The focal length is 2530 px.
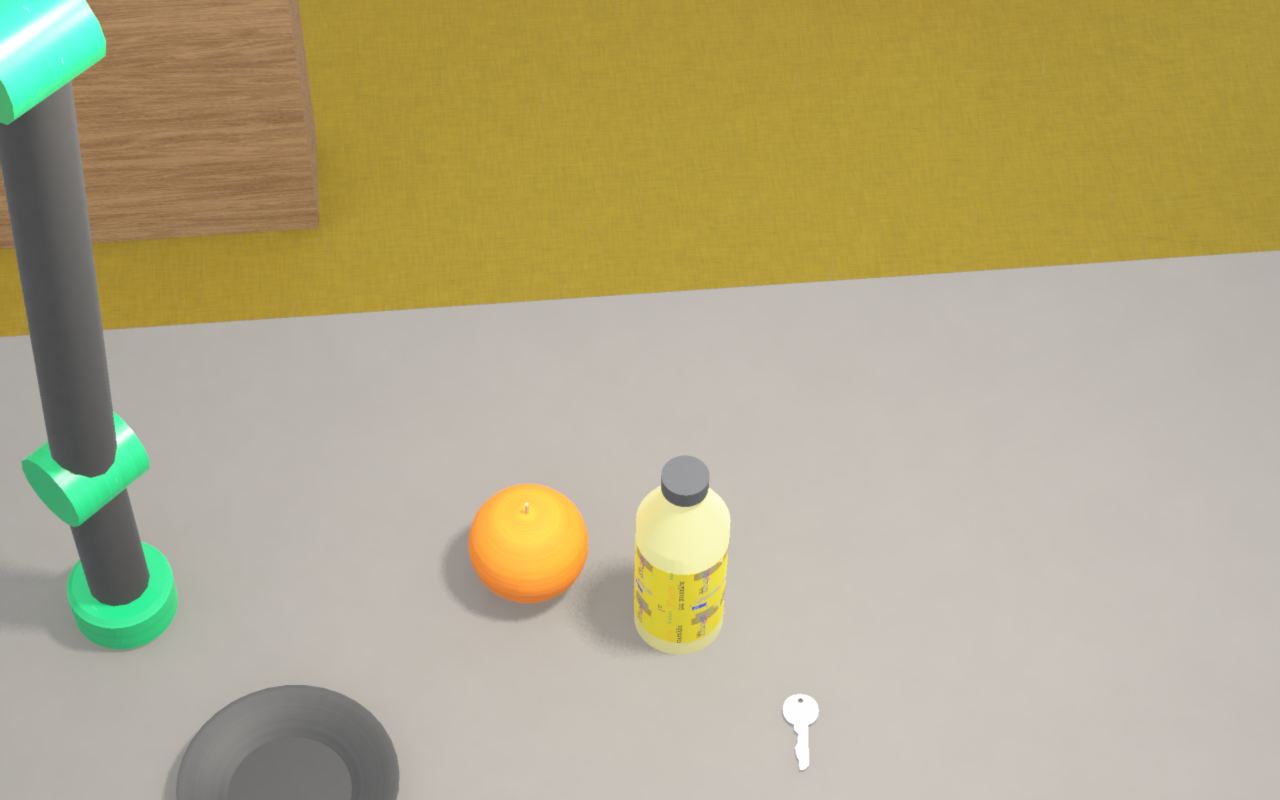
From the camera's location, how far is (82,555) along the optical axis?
1.621 m

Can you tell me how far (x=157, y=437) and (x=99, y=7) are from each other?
1073mm

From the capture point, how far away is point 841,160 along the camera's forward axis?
3136mm

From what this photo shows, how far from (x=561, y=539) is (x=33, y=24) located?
587 millimetres

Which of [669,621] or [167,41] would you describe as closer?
[669,621]

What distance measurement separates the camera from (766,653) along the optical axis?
1.686 meters

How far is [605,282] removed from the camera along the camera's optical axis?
3.017 meters

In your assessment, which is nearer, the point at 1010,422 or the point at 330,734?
the point at 330,734

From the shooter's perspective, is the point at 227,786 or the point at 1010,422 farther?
the point at 1010,422

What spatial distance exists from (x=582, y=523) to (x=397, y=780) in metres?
0.211

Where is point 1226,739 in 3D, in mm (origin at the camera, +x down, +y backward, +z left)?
(222, -1653, -383)

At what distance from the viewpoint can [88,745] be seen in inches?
64.52

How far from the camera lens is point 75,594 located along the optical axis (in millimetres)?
1665

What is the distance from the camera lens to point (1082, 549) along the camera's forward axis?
1.739m

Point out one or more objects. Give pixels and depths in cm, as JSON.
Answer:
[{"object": "bottle", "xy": [681, 560], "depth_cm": 159.2}]

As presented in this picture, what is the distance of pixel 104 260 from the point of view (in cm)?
302.6

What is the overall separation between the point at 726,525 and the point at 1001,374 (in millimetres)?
320

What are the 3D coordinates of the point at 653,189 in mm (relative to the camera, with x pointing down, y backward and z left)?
(-258, -3104, -17)
